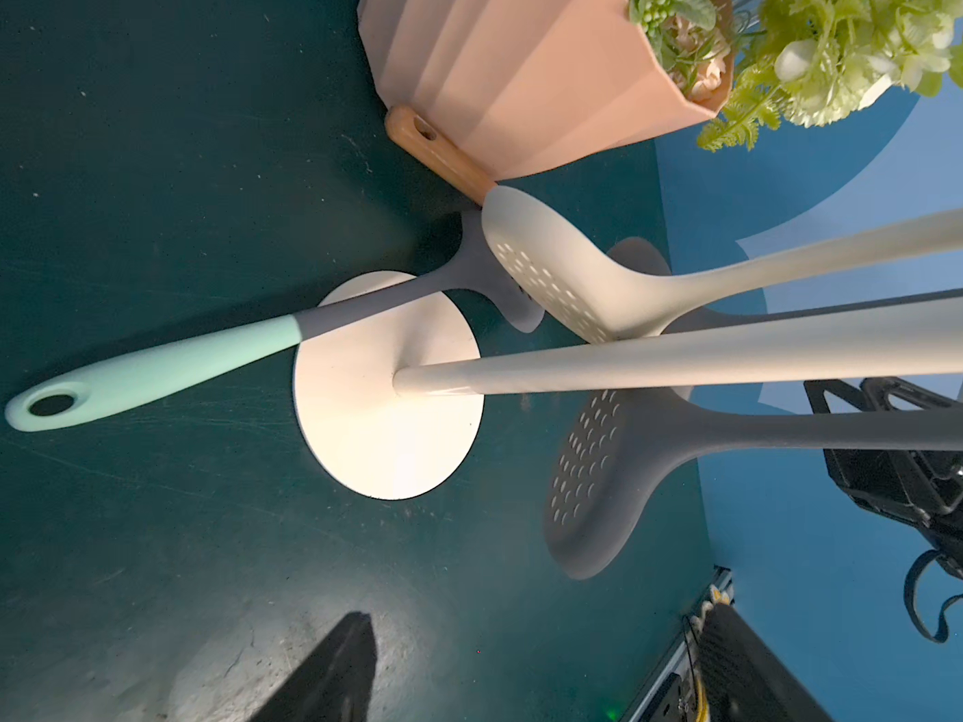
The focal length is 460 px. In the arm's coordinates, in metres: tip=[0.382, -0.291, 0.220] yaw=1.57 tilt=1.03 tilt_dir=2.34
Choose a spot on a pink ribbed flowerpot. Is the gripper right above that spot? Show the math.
Pink ribbed flowerpot: pixel (502, 42)
Spot straight below the gripper: (220, 517)
Offset right in the image ≈ 0.061 m
Offset up in the image ≈ 0.213 m
Image right, in the arm's axes = (cos(yaw), sin(yaw)) = (cos(1.57), sin(1.57)) = (0.001, 1.000)
Image up, in the arm's axes = (-sin(yaw), cos(yaw)) = (-1.000, 0.001)
Move = offset right · image right + offset up · image up = 0.061 · (0.001, 1.000) + 0.213 · (-1.000, 0.001) = (-0.213, 0.061) m
Goal = tip + move = (0.382, -0.291) + (-0.213, 0.061) = (0.169, -0.230) m
Distance to move = √((-0.213)² + 0.061²) = 0.222 m
Lined up (within 0.02 m)? 0.222 ≥ 0.02, so no
